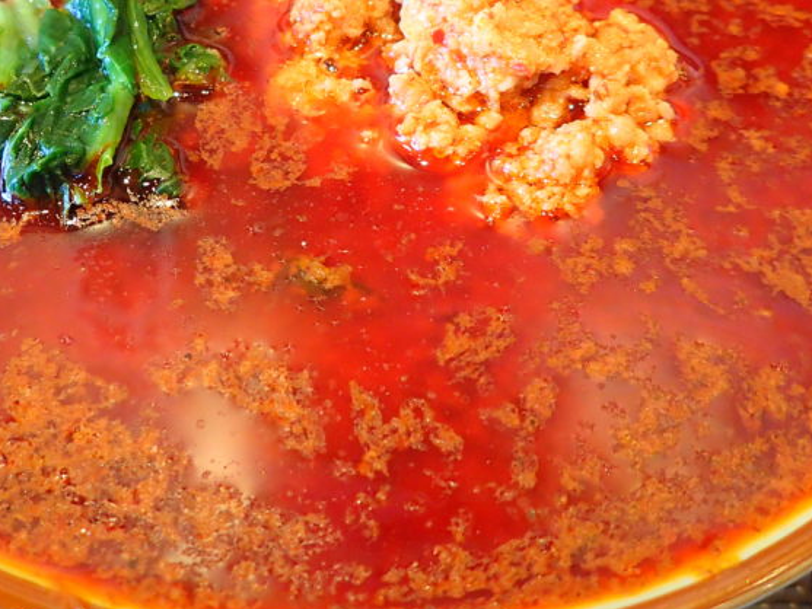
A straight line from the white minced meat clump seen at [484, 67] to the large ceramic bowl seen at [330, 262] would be 3.7cm long.
